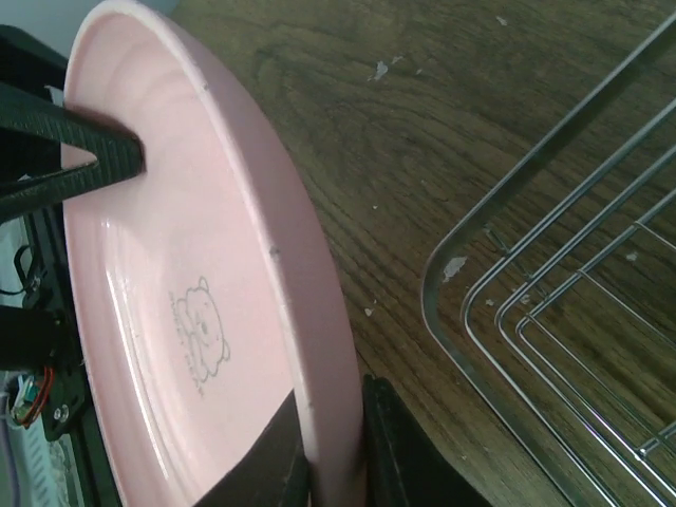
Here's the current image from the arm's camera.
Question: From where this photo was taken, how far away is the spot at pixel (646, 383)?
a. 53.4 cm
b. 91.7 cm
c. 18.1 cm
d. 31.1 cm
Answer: c

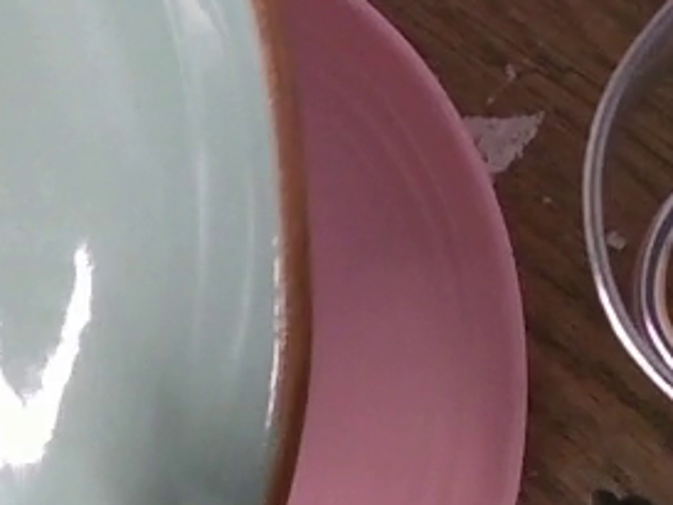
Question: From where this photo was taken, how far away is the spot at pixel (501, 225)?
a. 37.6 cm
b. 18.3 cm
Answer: b

